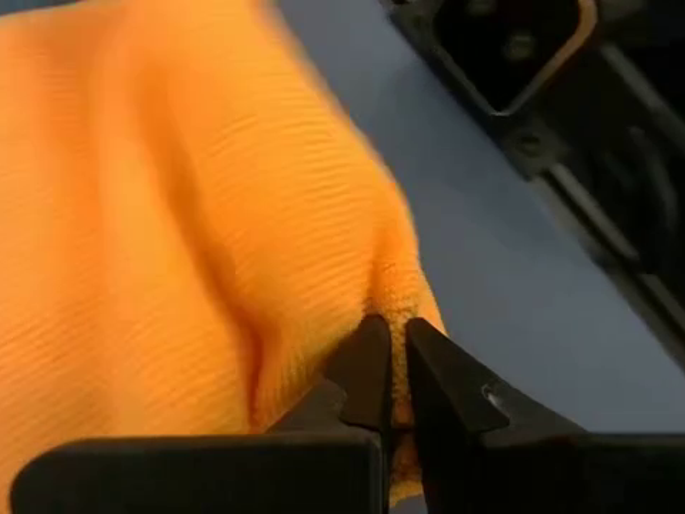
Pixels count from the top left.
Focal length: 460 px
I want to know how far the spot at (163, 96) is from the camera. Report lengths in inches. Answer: 4.4 inches.
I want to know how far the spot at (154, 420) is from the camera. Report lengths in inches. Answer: 3.5 inches.
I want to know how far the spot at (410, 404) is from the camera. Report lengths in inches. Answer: 3.6 inches.
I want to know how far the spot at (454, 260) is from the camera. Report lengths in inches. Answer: 5.4 inches.
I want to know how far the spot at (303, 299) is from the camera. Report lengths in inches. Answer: 3.7 inches.
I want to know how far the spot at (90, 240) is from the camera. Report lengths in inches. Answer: 4.2 inches.
